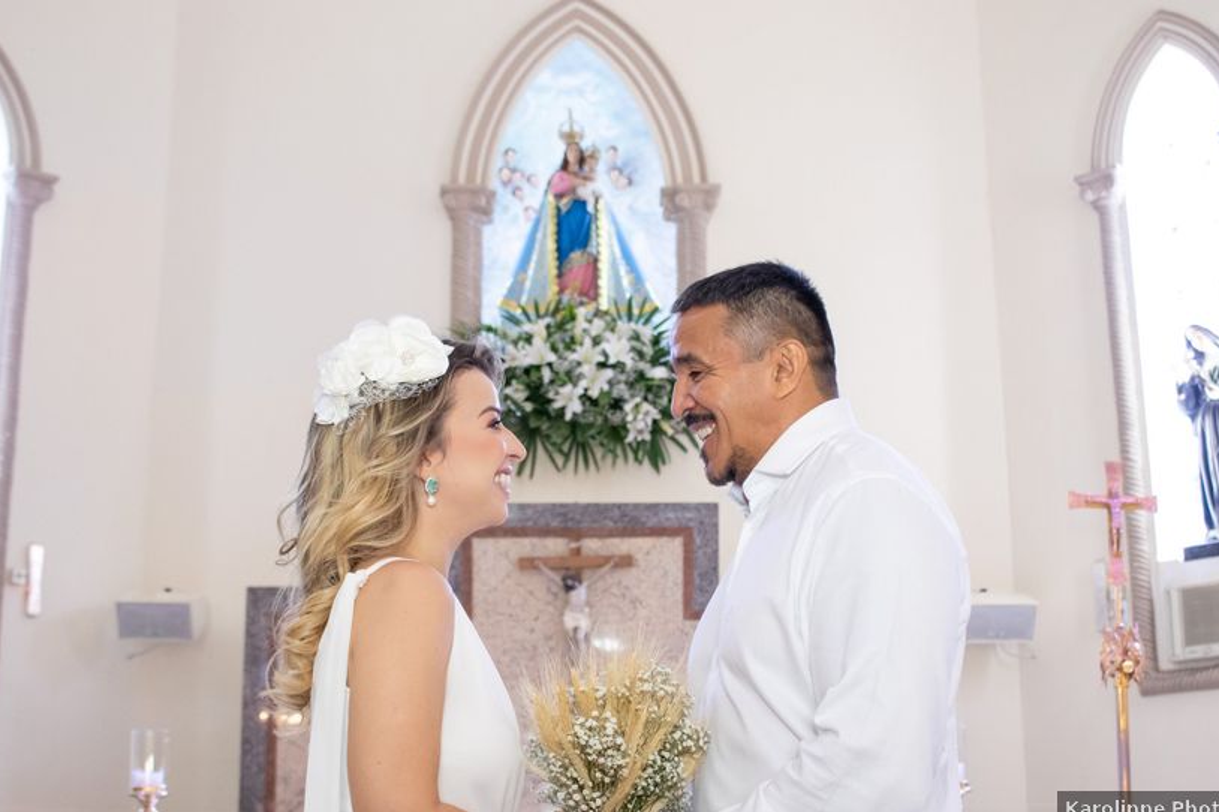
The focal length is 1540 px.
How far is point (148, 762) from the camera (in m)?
5.848
